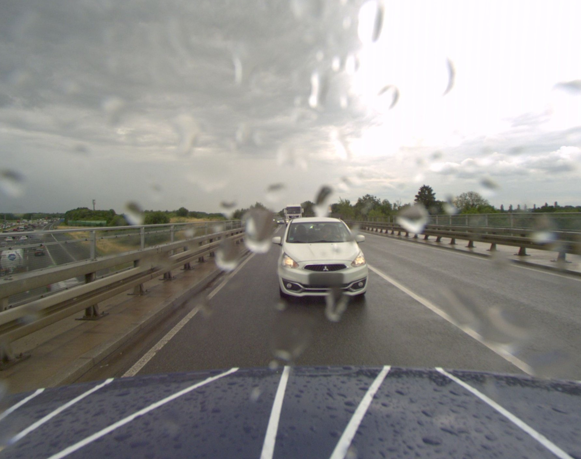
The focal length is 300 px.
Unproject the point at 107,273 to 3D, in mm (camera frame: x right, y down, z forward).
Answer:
(-2866, 681, 4629)

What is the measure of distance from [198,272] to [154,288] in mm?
1878

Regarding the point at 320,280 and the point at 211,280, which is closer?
the point at 320,280

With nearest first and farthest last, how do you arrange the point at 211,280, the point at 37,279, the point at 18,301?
1. the point at 18,301
2. the point at 37,279
3. the point at 211,280

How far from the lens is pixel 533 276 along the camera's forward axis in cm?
736

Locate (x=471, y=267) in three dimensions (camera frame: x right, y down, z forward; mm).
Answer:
(5310, 1115, 8752)

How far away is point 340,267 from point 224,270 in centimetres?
496

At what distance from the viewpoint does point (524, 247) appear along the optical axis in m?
8.98

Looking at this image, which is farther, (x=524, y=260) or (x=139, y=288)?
(x=524, y=260)

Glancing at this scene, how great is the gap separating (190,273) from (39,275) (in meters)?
3.82

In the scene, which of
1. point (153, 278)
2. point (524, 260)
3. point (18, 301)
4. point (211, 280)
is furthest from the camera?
point (524, 260)

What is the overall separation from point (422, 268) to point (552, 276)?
288 cm

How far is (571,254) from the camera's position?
7.45 meters

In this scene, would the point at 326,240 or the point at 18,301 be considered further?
the point at 326,240

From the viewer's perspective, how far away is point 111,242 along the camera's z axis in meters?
6.39

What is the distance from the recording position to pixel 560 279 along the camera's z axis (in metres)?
7.02

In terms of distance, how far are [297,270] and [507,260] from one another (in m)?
7.79

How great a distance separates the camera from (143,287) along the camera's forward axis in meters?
5.28

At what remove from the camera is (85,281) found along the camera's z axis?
4.09 m

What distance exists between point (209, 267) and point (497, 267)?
8.60 m

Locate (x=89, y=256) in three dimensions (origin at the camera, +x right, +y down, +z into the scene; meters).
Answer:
(-3.91, 0.52, 5.74)

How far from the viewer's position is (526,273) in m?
7.60

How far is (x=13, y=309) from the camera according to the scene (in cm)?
304
